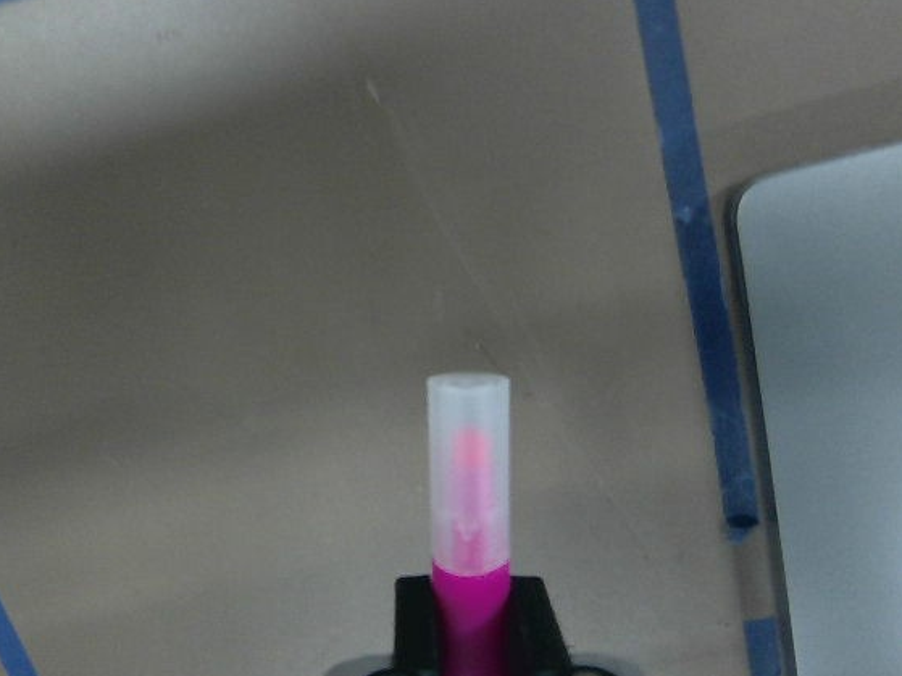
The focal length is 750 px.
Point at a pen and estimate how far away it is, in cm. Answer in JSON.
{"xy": [468, 404], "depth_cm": 13.8}
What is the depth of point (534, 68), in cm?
19.3
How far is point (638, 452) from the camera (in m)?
0.222
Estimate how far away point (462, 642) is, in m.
0.142
